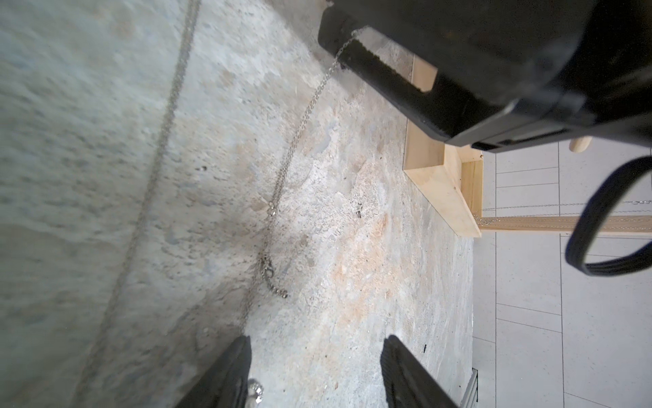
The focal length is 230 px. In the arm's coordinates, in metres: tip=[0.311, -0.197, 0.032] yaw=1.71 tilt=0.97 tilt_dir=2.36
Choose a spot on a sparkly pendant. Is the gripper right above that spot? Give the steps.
Sparkly pendant: at (255, 390)
Spot straight below the gripper: (277, 326)
Gap right in the image ≈ -0.012 m
Gap up in the image ≈ -0.023 m
Image right, in the arm's axes = (cos(yaw), sin(yaw)) = (cos(1.71), sin(1.71)) = (-0.139, 0.990)
Image up, in the arm's axes = (-sin(yaw), cos(yaw)) = (-0.990, -0.139)
Move = gap right · image right + gap up · image up = -0.012 · (-0.139, 0.990) + (-0.023) · (-0.990, -0.139) = (0.024, -0.009) m
Target = tip + move = (0.311, -0.197) + (0.024, -0.009) = (0.335, -0.206) m
Distance to move = √(0.024² + (-0.009)²) = 0.026 m
Lined up (within 0.02 m)? 0.026 ≥ 0.02, so no
